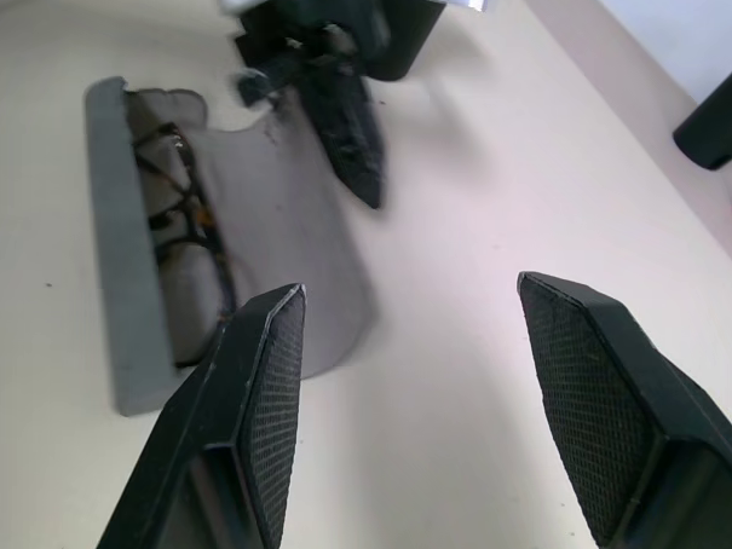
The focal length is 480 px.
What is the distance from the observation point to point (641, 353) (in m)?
0.066

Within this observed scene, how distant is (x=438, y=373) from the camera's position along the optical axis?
9.21 inches

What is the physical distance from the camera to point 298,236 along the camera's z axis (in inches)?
9.87

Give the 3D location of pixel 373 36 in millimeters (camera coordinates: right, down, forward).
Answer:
(3, -108, 214)

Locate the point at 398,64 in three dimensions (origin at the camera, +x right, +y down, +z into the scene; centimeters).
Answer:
(2.3, -14.5, 32.8)

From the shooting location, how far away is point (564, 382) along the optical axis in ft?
0.268

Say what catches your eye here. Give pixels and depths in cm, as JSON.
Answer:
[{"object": "case lid", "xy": [288, 221], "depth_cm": 25.3}]

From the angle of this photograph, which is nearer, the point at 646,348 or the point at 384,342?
the point at 646,348

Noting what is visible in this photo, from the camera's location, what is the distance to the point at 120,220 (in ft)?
0.661

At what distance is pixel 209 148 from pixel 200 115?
28 mm

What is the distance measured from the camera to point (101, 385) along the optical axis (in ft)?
0.577

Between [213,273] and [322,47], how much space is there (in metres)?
0.118

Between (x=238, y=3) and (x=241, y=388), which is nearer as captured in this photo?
(x=241, y=388)

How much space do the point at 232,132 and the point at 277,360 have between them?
226mm

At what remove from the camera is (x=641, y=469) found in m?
0.061

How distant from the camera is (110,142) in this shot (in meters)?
0.218

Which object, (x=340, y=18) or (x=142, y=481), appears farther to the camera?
(x=340, y=18)

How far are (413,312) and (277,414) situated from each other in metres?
0.178
